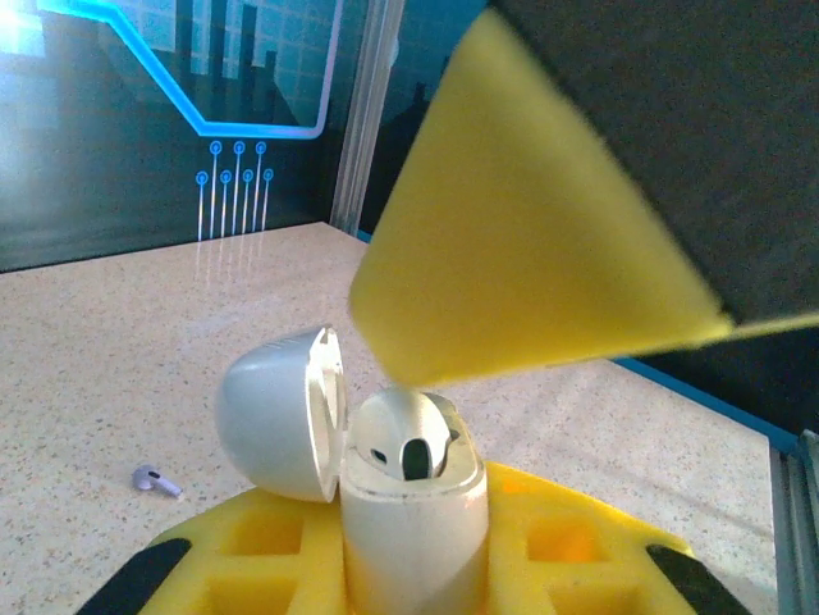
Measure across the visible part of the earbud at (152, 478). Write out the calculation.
Real size ≈ 2.6 cm
Endpoints: (133, 475), (173, 483)
Apparent size = sqrt((173 - 133)^2 + (483 - 475)^2) = 41 px
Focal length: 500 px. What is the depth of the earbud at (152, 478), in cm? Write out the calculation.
Depth = focal length * real size / apparent size = 500 * 2.6 / 41 = 31.7 cm
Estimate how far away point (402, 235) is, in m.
0.06
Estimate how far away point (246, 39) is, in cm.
61.1
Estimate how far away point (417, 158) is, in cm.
5.2
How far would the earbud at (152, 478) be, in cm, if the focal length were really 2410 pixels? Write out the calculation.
Depth = focal length * real size / apparent size = 2410 * 2.6 / 41 = 152.8 cm
